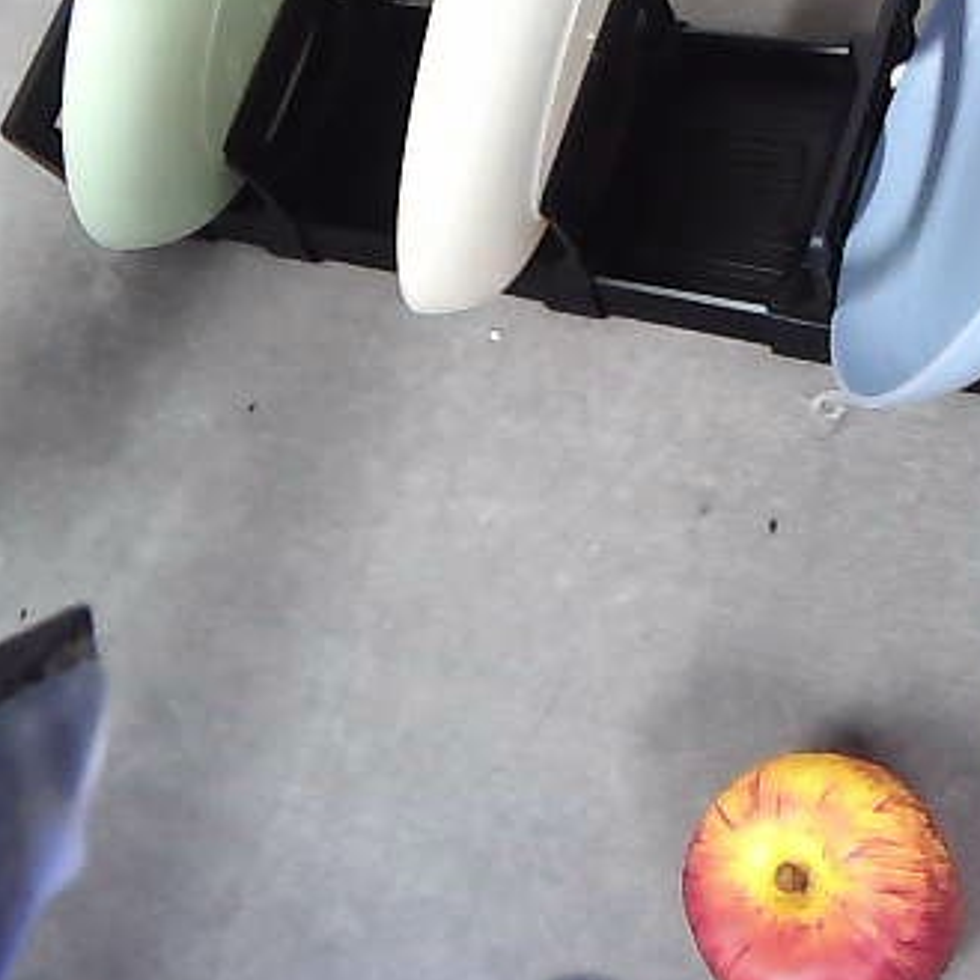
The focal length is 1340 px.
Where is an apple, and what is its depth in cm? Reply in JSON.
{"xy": [823, 892], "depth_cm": 34.3}
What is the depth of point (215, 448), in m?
0.53
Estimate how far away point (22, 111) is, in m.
0.52
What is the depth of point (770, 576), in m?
0.44
